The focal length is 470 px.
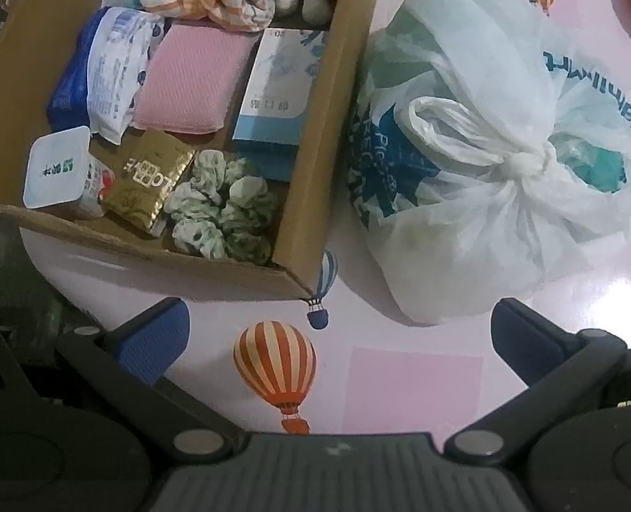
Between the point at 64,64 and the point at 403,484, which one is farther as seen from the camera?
the point at 64,64

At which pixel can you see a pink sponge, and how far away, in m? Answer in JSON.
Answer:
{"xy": [192, 84], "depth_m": 0.381}

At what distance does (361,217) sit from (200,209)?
12.1cm

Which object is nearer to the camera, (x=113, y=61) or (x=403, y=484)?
(x=403, y=484)

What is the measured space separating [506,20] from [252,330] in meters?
0.288

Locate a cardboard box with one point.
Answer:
(332, 160)

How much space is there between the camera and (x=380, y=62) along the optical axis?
0.307 meters

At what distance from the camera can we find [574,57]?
27.3 cm

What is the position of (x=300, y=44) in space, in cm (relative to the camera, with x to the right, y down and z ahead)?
(-1.4, -18.3, 38.2)

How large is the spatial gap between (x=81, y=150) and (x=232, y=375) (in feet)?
0.705

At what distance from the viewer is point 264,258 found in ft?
1.122

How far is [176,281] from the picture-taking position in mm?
373

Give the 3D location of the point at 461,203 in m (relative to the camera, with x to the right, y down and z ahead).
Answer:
(0.083, -0.030, 0.261)

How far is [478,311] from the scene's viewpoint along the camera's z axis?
0.321 m

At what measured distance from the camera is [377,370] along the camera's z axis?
0.338 meters

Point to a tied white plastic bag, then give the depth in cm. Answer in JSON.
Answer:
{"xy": [491, 147], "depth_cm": 25.9}

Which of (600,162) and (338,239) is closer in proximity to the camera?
(600,162)

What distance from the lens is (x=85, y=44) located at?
1.261ft

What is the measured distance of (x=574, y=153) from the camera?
25.7 centimetres

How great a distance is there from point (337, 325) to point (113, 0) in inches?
16.22
